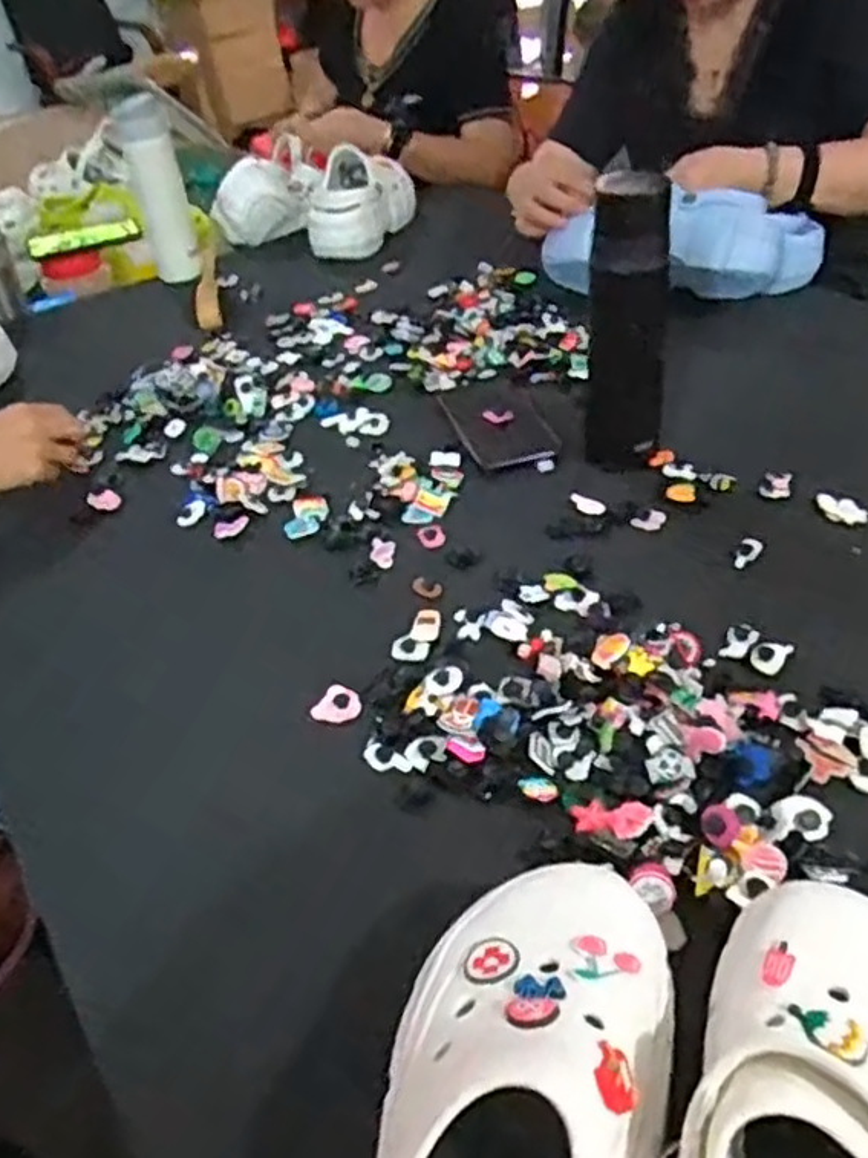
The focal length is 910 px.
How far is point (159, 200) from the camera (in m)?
1.206
